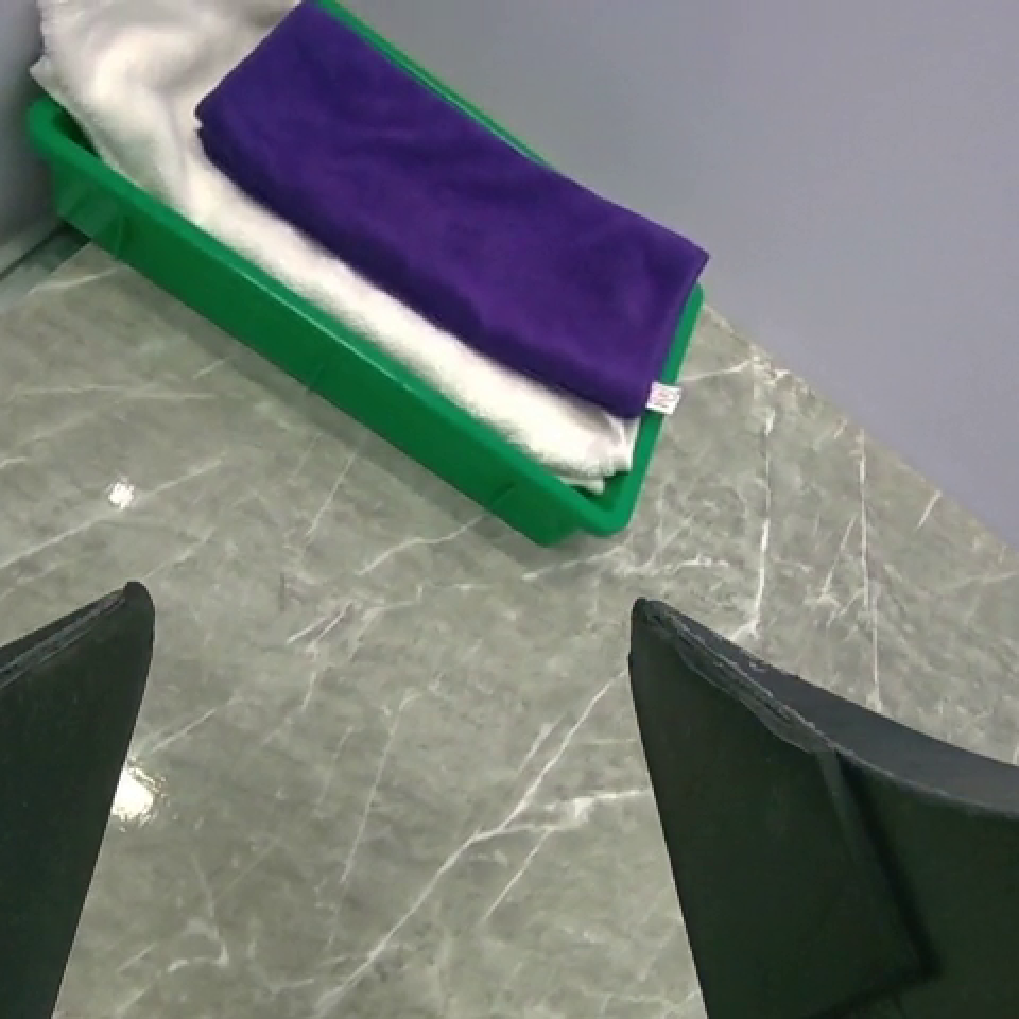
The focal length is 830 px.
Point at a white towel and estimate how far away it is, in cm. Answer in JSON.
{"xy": [130, 64], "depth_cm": 41.5}
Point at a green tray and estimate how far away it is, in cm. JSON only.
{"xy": [100, 202], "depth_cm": 42.4}
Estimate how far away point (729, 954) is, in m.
0.101
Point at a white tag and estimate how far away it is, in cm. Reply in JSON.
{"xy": [663, 402], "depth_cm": 49.0}
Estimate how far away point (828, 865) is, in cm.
7.6
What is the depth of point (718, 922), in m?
0.105
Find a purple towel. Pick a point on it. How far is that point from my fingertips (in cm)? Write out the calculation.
Where the fingertips would meet: at (388, 613), depth ≈ 14.9 cm
Purple towel: at (548, 277), depth ≈ 49.9 cm
Ahead = object depth - fingertip depth = 49.9 - 14.9 = 35.0 cm
Right of the fingertips ≈ 8.2 cm
Down from the fingertips ≈ -16.1 cm
Distance = √(ahead² + right² + down²) = √(35.0² + 8.2² + (-16.1)²) = 39.4 cm
